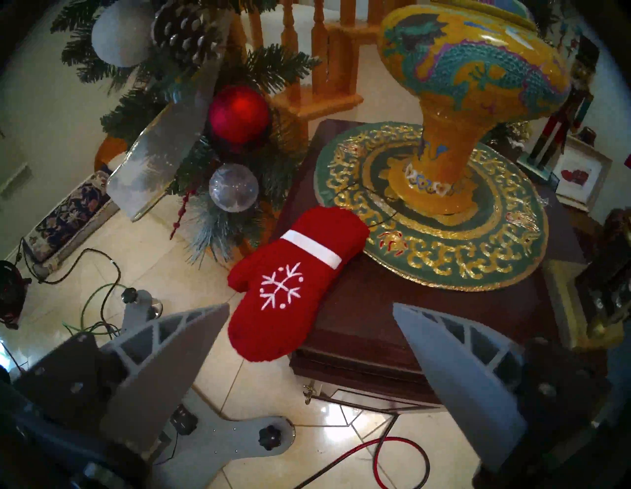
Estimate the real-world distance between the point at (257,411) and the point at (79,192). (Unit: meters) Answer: About 1.498 m.
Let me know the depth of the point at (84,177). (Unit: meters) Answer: About 1.216 m.
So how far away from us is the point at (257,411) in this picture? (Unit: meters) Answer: About 0.683 m.
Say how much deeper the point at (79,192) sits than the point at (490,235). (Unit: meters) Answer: About 0.948 m.
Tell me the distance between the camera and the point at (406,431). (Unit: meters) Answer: About 0.633 m.
